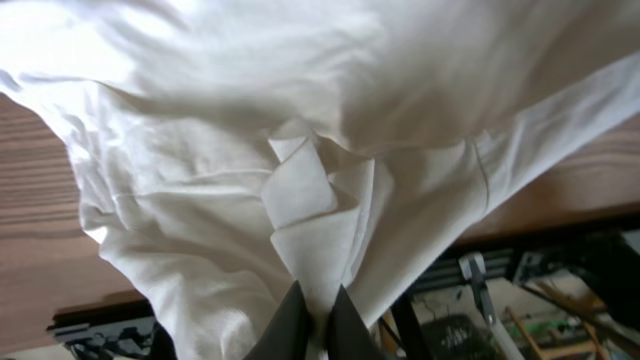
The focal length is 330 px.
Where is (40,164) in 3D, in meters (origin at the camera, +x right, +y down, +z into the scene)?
(-0.229, -0.013, 0.262)

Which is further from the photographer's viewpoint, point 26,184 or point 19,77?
point 26,184

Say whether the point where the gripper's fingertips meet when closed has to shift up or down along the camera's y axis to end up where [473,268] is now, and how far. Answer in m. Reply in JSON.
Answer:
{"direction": "down", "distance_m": 0.068}

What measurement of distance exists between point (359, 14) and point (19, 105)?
0.828 feet

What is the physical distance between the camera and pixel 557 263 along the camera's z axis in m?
0.375

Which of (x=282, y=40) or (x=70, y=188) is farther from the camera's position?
(x=70, y=188)

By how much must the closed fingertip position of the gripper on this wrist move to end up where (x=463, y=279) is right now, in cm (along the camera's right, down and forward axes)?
(17.4, 8.6, 29.7)

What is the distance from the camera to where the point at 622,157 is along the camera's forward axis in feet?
1.109

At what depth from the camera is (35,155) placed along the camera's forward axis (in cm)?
25.7

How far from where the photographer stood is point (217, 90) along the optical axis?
0.232 meters

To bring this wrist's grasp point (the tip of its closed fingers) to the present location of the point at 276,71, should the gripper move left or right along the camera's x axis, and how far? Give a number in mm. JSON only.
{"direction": "left", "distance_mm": 31}

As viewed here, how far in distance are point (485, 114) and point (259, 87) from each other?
174 millimetres

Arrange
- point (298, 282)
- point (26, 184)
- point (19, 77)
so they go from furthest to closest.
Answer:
point (26, 184) > point (19, 77) > point (298, 282)

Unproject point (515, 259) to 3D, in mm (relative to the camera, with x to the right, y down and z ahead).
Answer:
(231, 93, 382)

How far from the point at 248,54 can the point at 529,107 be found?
8.54 inches

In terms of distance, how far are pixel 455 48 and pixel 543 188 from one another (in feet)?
0.686

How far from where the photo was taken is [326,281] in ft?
0.285

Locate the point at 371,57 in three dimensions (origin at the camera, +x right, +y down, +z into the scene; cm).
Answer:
(3.7, -8.9, 23.4)

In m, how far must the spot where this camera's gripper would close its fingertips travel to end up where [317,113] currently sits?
0.170

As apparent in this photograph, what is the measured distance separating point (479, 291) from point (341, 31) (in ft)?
1.126

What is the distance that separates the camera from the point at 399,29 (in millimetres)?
229

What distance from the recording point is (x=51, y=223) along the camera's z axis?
0.297 meters

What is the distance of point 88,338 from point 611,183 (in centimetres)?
61.4

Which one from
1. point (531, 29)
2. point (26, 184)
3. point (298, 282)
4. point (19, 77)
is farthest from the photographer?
point (26, 184)

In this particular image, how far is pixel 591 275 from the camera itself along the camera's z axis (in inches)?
14.47

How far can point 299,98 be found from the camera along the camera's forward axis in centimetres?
24.0
